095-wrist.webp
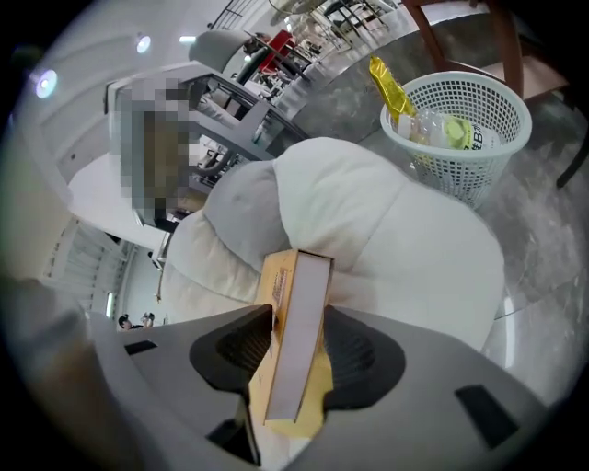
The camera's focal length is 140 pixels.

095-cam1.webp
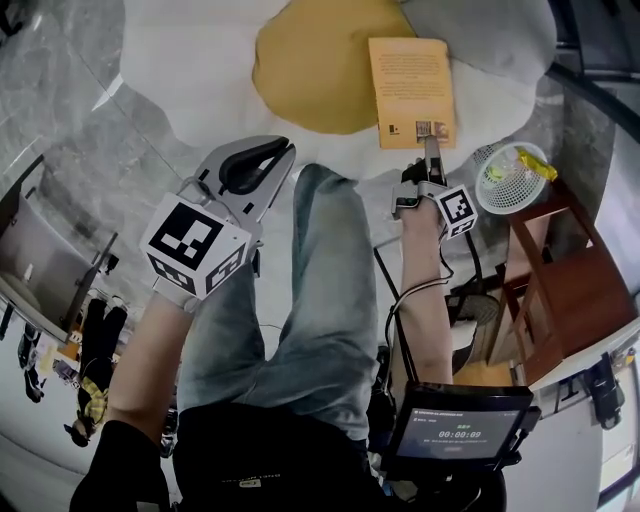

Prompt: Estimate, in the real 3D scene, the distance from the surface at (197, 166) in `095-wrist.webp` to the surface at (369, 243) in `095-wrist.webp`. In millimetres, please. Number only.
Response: 692

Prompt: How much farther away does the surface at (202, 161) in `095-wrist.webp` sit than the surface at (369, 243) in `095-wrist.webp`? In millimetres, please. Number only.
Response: 1947

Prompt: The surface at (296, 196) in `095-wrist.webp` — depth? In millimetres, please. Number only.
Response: 204

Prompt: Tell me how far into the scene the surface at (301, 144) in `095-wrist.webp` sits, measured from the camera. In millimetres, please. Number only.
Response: 211

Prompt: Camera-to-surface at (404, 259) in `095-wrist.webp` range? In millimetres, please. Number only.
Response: 102

